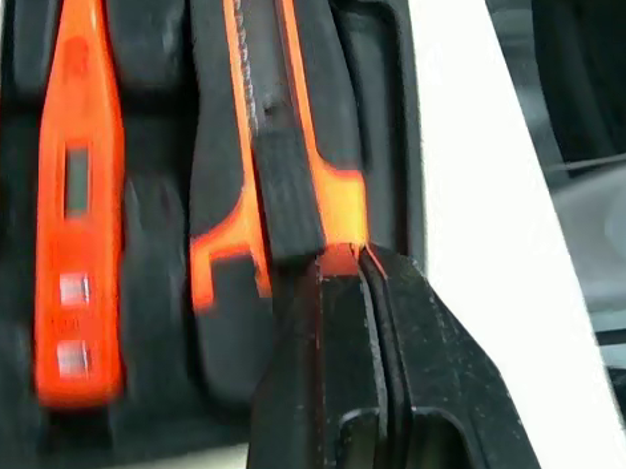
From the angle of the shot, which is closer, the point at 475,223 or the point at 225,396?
the point at 225,396

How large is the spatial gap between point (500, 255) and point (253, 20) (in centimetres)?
8.8

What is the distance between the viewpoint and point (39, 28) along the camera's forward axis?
118 mm

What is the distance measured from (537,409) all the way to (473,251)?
44mm

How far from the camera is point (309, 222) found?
4.13 inches

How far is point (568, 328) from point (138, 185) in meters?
0.117

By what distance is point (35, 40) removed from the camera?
0.118 meters

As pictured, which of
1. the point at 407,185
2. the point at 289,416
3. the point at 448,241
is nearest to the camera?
the point at 289,416

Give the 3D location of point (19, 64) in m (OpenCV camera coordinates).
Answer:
(-0.065, -0.038, 0.117)

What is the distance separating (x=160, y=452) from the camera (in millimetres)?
98

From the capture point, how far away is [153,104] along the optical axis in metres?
0.119

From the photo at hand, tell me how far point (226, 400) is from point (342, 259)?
0.035 meters

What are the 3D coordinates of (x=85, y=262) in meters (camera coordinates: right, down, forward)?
(-0.044, 0.005, 0.101)

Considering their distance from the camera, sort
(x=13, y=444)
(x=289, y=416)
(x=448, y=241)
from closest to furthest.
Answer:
(x=289, y=416) < (x=13, y=444) < (x=448, y=241)

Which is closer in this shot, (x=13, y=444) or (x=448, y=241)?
(x=13, y=444)

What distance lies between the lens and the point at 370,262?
0.295 ft

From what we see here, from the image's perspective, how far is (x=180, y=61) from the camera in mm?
119

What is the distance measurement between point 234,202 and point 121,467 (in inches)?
2.13

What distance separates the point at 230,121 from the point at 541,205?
0.093 m

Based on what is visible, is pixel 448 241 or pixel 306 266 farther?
pixel 448 241

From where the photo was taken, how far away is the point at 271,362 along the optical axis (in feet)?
0.210

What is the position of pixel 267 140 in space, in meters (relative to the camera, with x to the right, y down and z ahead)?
(-0.009, -0.020, 0.109)

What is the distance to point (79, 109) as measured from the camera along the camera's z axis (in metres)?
0.108
